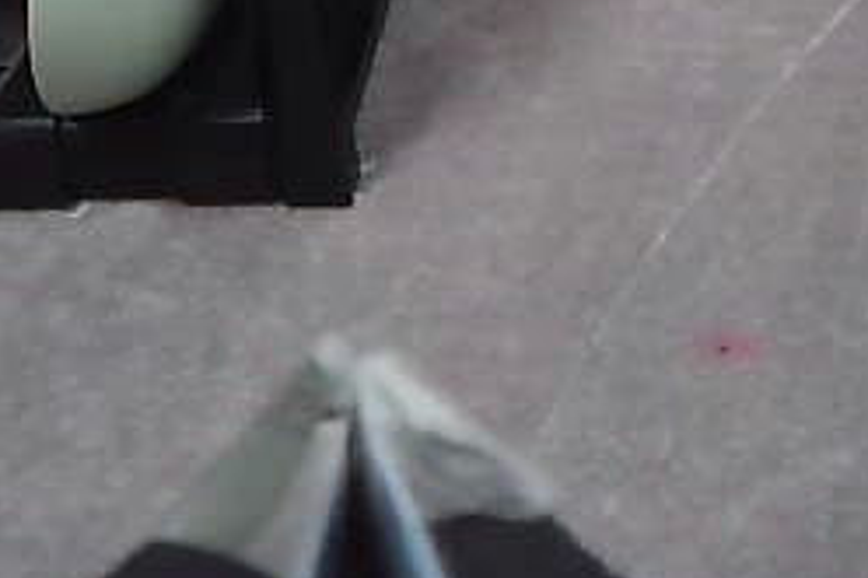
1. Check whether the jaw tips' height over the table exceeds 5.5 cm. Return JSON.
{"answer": true}
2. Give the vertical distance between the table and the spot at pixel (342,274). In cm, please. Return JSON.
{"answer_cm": 0.0}
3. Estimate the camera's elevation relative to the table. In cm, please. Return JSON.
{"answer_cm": 21.8}
